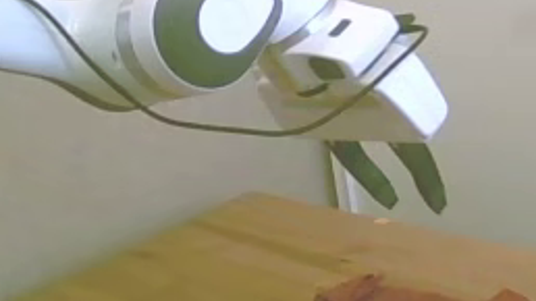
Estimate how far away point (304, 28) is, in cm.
64.1
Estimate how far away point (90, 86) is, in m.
0.643
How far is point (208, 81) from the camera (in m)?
0.577
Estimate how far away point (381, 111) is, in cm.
66.2
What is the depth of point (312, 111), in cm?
73.1
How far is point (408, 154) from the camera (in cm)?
69.6
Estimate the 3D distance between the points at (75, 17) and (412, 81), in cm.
26.0
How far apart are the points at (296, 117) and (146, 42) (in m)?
0.218
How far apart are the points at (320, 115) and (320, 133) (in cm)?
2.8
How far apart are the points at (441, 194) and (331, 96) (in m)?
0.132
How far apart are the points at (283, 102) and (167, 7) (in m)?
0.222
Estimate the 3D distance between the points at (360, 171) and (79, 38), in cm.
27.7
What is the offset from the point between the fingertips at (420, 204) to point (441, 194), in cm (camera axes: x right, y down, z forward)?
1.6, -1.4, -3.5
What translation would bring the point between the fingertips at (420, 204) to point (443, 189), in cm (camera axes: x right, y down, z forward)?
1.8, -1.7, -3.4
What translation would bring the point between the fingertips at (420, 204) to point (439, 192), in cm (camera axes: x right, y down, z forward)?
1.4, -1.6, -3.8
